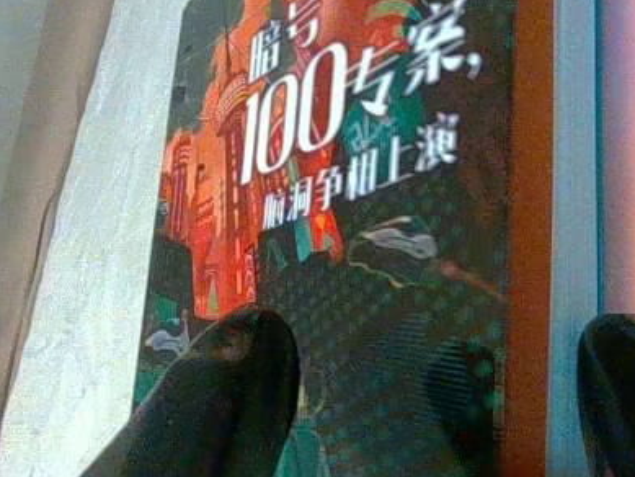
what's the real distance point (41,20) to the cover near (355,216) ~929 mm
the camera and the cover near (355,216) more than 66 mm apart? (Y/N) Y
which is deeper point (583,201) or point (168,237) point (168,237)
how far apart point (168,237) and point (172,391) ~153 mm
